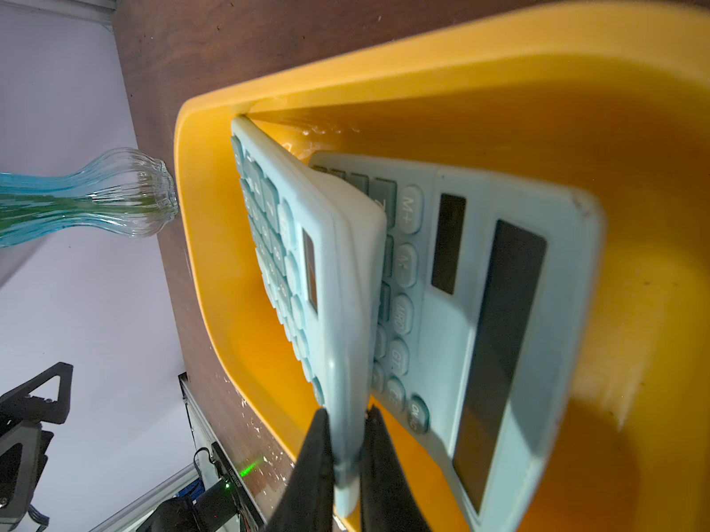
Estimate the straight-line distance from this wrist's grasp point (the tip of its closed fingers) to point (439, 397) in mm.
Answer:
45

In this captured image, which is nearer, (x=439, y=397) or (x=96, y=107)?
(x=439, y=397)

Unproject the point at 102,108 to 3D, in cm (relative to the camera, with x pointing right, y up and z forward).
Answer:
(-42.3, 24.6, 47.5)

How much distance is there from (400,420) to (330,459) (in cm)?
7.7

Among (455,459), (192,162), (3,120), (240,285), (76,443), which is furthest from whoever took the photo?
(76,443)

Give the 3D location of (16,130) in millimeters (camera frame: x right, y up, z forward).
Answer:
(-508, 189, 419)

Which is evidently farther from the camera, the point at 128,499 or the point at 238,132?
the point at 128,499

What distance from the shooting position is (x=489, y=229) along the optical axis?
0.09 meters

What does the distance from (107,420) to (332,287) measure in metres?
0.88

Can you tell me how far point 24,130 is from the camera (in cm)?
42.4

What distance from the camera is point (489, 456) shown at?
0.10 meters

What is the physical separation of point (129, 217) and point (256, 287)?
0.922 ft

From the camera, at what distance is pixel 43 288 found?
508 millimetres

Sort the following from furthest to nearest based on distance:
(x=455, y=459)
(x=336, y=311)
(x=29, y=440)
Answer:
(x=29, y=440) → (x=455, y=459) → (x=336, y=311)

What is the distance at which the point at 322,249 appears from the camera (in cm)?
7.5

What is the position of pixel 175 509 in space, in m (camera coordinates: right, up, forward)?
(-0.310, -0.389, 0.504)

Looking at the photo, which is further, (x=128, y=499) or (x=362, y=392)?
(x=128, y=499)

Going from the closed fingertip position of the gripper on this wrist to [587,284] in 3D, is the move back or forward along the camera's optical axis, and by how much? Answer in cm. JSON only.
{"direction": "back", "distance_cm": 3.0}

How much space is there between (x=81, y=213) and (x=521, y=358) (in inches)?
18.63

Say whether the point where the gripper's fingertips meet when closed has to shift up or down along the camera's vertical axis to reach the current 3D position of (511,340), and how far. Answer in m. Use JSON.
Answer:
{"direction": "up", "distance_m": 0.030}

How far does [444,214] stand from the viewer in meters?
0.10

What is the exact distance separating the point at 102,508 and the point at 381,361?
3.302ft

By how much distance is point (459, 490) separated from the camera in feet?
0.38

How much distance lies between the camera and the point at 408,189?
0.363ft

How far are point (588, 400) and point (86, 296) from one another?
0.75 meters

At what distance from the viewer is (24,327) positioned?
509 millimetres

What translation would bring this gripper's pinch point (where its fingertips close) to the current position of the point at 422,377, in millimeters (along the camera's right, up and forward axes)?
(32, 6, 31)
